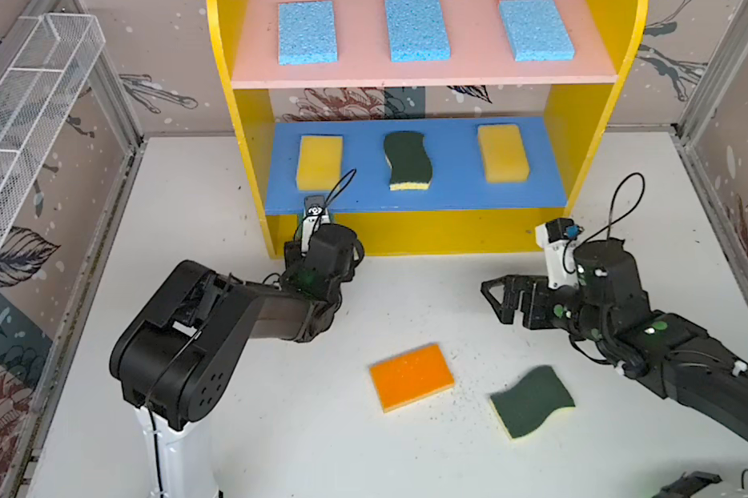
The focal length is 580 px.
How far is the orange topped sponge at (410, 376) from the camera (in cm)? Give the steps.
Physical span ≈ 11.7 cm
Edge pixels: (374, 390), (446, 363)
Span in pixels = √((446 − 374)² + (390 − 363)²) = 77 px
Distance from the camera = focal length × physical span / span in pixels = 580 × 11.7 / 77 = 88.1 cm
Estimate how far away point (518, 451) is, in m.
0.830
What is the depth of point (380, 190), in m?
0.956
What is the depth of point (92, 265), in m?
1.089
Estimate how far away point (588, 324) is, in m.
0.700
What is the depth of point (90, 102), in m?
1.137
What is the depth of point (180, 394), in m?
0.497
